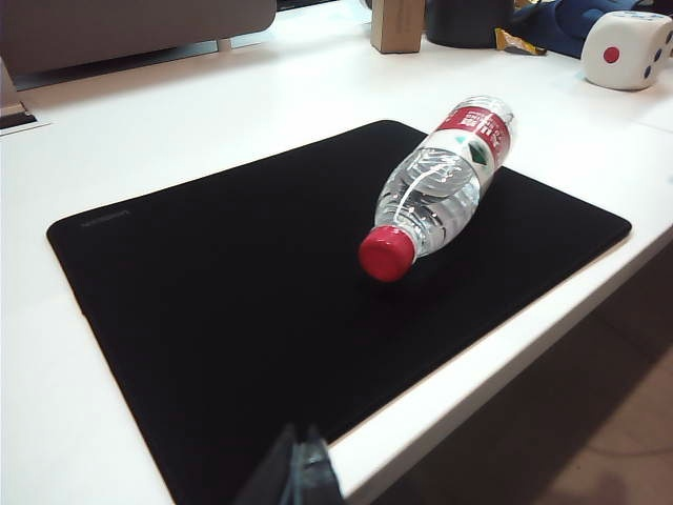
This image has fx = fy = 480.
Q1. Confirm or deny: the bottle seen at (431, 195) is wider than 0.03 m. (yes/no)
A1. Yes

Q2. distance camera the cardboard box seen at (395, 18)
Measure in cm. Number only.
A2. 74.1

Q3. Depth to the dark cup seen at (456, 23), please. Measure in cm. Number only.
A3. 78.1

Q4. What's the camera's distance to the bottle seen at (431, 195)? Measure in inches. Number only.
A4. 12.0

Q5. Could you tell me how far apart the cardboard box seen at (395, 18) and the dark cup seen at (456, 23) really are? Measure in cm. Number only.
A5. 11.1

